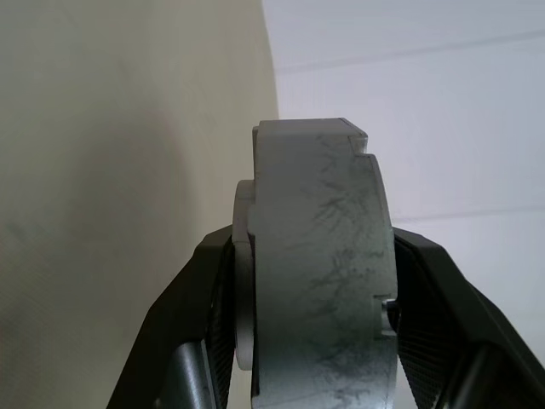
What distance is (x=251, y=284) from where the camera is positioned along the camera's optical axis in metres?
0.077

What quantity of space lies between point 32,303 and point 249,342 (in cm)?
5.7

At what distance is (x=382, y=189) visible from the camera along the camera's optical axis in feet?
0.261

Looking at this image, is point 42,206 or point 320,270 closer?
point 320,270

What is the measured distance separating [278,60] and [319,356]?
570 mm

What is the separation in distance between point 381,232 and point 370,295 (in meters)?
0.014

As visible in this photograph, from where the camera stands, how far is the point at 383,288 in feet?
0.225

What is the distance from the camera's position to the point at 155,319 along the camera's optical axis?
6.3cm

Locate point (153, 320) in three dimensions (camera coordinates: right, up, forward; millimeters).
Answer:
(-23, -21, 63)

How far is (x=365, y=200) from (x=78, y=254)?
0.085m

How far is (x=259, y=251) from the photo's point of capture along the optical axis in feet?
0.232

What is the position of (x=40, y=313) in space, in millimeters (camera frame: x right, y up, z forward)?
(-60, -27, 86)

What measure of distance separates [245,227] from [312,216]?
18 millimetres

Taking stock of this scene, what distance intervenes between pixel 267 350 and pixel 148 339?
0.023 metres

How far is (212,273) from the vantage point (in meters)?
0.072

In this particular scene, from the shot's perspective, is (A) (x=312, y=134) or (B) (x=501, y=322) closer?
(B) (x=501, y=322)

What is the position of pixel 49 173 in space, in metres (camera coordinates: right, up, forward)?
(-0.063, 0.010, 0.094)

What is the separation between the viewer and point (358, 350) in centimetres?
6.6

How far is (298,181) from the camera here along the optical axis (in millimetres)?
80

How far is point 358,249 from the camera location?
0.071 m

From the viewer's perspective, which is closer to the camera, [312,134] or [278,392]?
[278,392]
